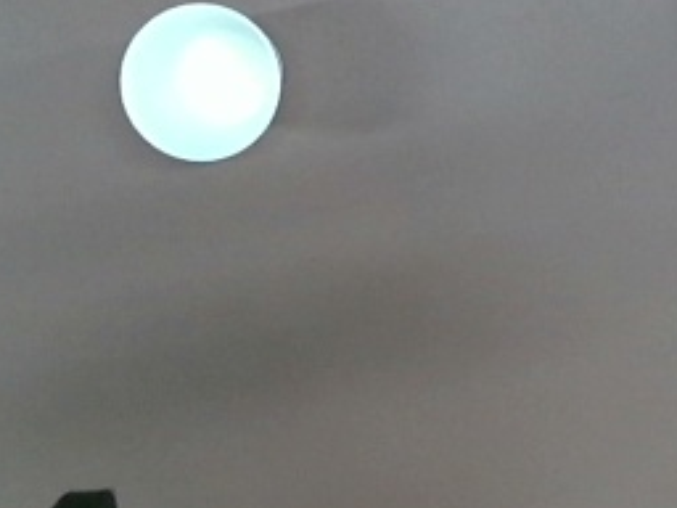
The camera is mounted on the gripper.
Depth reading at the surface at <75, 141>? Use m. Answer: About 0.599 meters.
The surface at <278, 273> is how far from the surface at <453, 239>? Use m. Answer: About 0.102 meters.
How far does the surface at <583, 19> lie from the point of view of this shot? Use m. Answer: About 0.544 meters.
distance the surface at <75, 141> and the surface at <649, 308>
Use m. Answer: About 0.339 meters.
How far away from the viewer does the surface at <649, 308> sit? Use m. Answer: About 0.579 meters.
